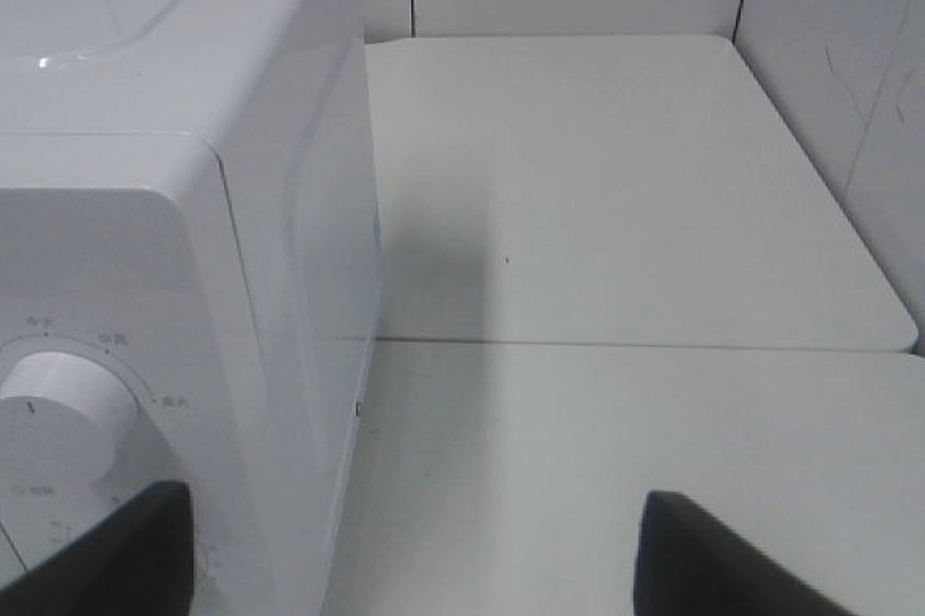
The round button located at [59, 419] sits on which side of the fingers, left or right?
left

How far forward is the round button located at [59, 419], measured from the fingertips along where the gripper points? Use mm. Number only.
90

